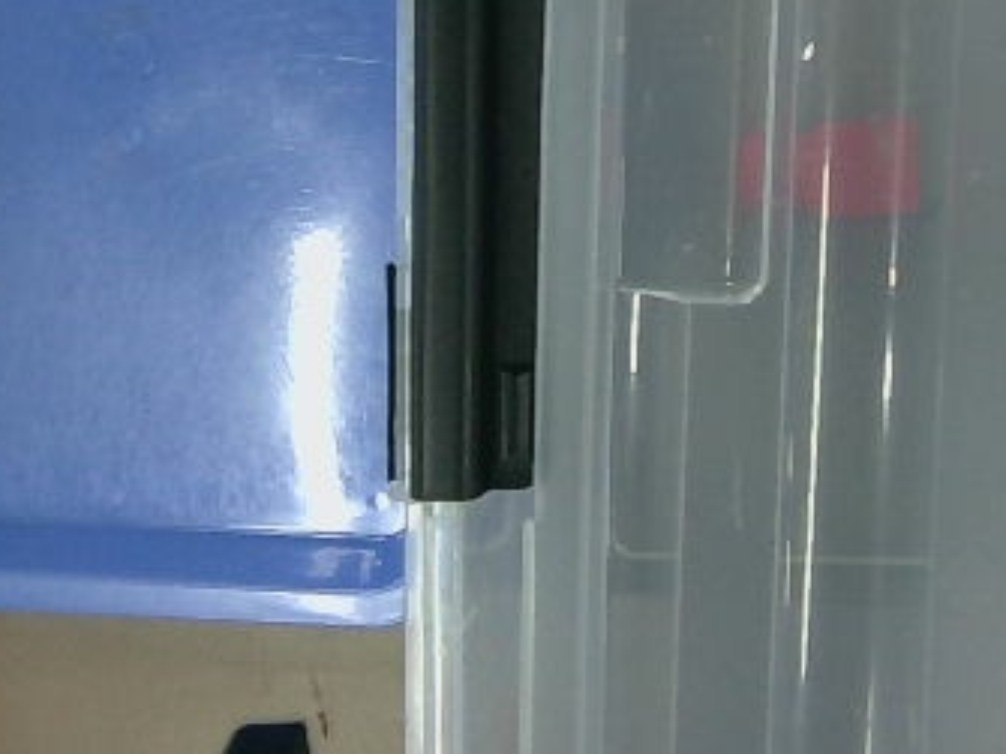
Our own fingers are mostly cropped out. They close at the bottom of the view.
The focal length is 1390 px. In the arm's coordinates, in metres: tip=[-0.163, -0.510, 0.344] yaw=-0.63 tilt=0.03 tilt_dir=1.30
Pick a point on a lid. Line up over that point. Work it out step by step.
Lid: pixel (61, 10)
Going straight down, the gripper lands at: (685, 323)
Error right in the image ≈ -0.221 m
Error up in the image ≈ 0.113 m
Image right, in the arm's axes = (cos(yaw), sin(yaw)) = (cos(-0.63), sin(-0.63)) = (0.808, -0.589)
Image up, in the arm's axes = (-sin(yaw), cos(yaw)) = (0.589, 0.808)
Move = error right × image right + error up × image up = -0.221 × (0.808, -0.589) + 0.113 × (0.589, 0.808) = (-0.112, 0.221) m
Target = tip + move = (-0.163, -0.510) + (-0.112, 0.221) = (-0.275, -0.289) m
Distance to move = √((-0.112)² + 0.221²) = 0.248 m
Lined up before the move (within 0.02 m)? 0.248 ≥ 0.02, so no
